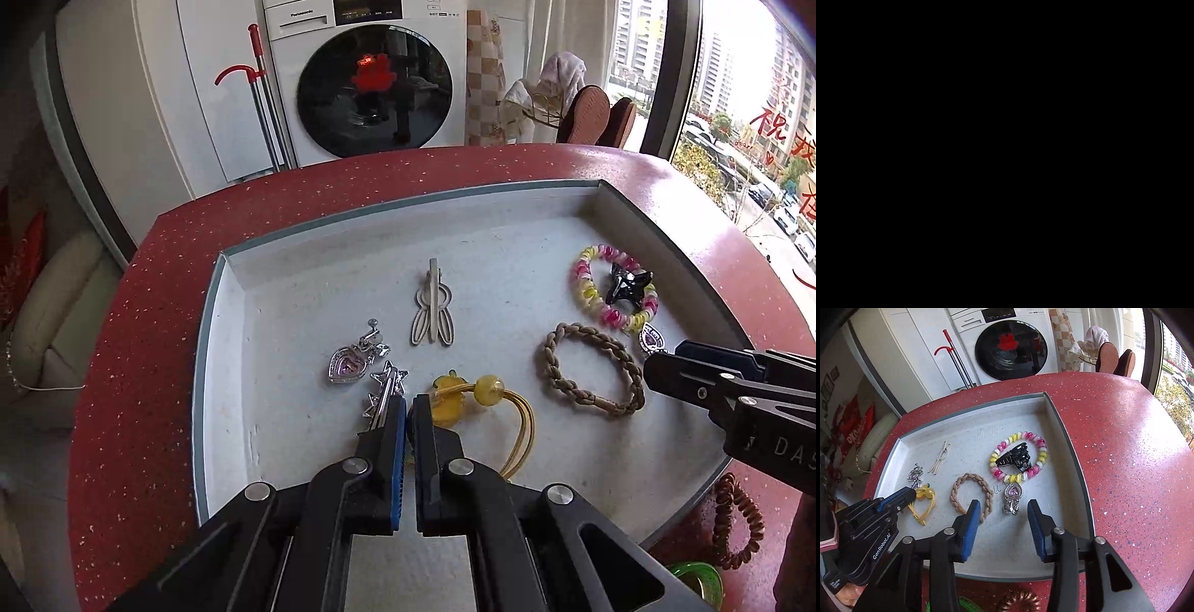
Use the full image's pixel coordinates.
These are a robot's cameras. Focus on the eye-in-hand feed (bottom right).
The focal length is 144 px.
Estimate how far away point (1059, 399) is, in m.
0.22
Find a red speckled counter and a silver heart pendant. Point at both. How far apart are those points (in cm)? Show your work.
Red speckled counter: pixel (1112, 448), depth ≈ 14.5 cm
Silver heart pendant: pixel (1012, 497), depth ≈ 14.0 cm
Offset in the image plane ≈ 14.2 cm
Depth offset = 14.5 − 14.0 = 0.5 cm
Straight-line distance = √(offset in the image plane² + depth offset²) = √(14.2² + 0.5²) = 14.2 cm
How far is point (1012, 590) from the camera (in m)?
0.10
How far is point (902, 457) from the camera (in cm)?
24.5
